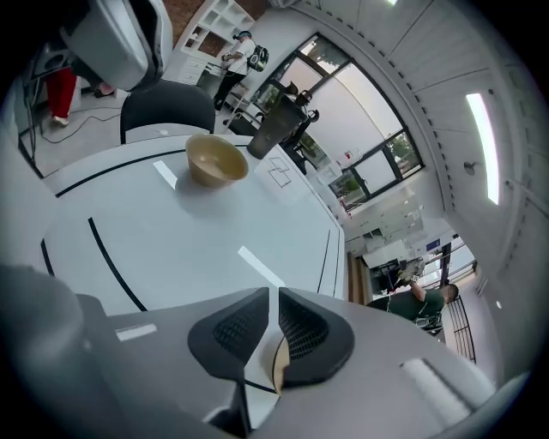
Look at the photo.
Operator: Compute the depth of pixel (368, 232) in camera coordinates. [centimetres]
Robot: 250
Operator: Pixel (262, 106) or pixel (231, 254): which one is nearer the camera?
Robot: pixel (231, 254)
Operator: How far away from the viewer does pixel (385, 213) sit? [centimetres]
Robot: 207
Operator: Which is closer: pixel (359, 181), pixel (193, 213)?
Robot: pixel (193, 213)
Operator: Between pixel (385, 213) and pixel (262, 106), how far is it? [centimetres]
Robot: 347
Operator: depth of pixel (232, 265)
[centimetres]
Robot: 19
